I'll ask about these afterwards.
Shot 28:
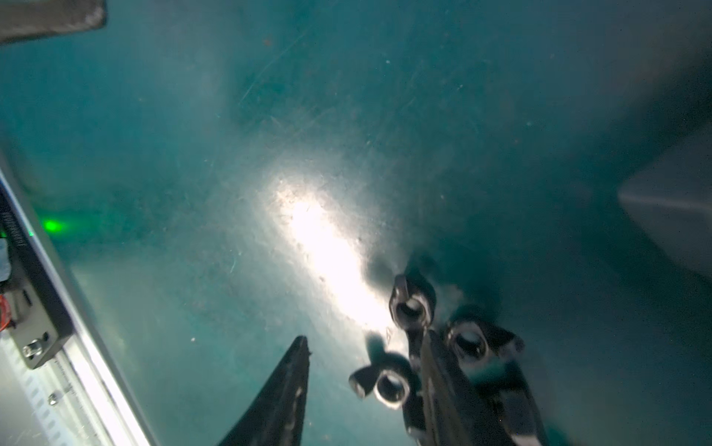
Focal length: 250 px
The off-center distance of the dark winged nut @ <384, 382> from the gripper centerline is 11 mm to the right.
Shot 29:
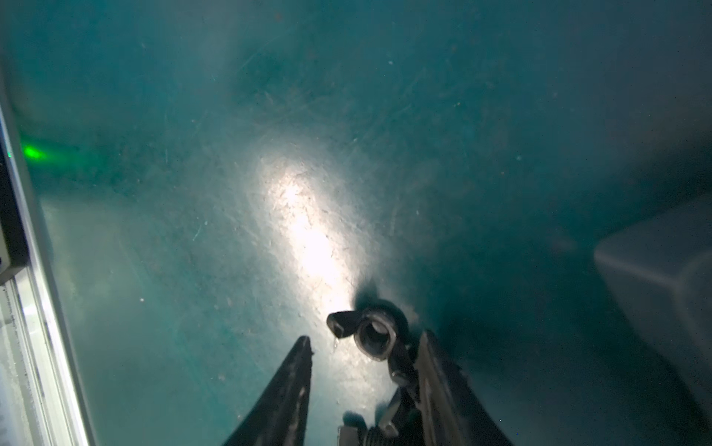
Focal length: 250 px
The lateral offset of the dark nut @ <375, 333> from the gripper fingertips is 4 mm to the right.
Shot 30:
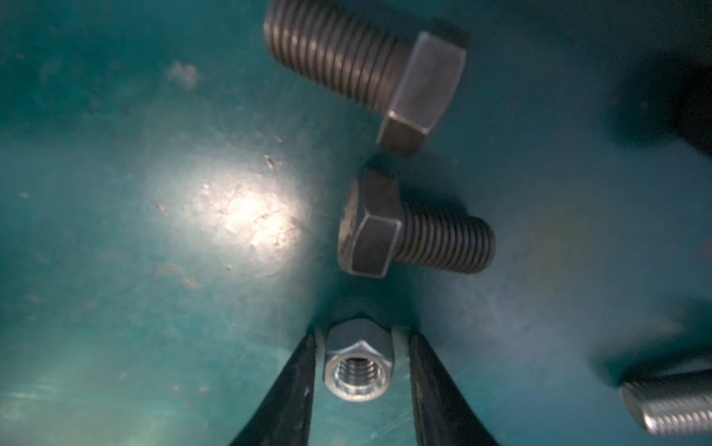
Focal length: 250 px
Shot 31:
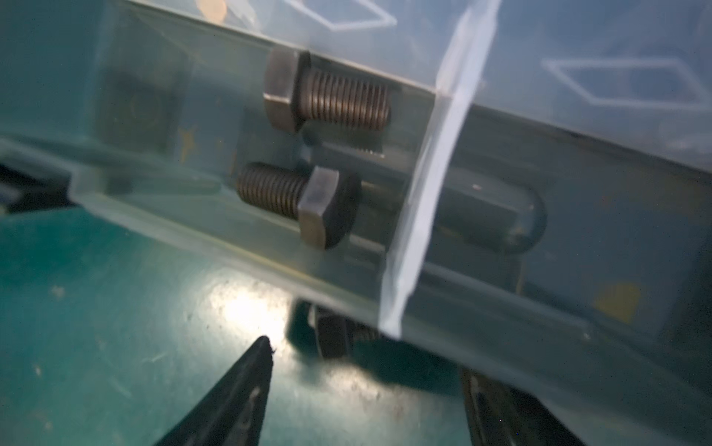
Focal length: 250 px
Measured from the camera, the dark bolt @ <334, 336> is 79 mm away.
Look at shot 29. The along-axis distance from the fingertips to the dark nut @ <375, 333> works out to 16 mm.
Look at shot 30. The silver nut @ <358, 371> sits 91 mm from the camera.
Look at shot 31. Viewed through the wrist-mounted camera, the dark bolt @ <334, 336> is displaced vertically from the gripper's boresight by 21 mm up.
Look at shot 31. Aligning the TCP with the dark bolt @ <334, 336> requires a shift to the left.
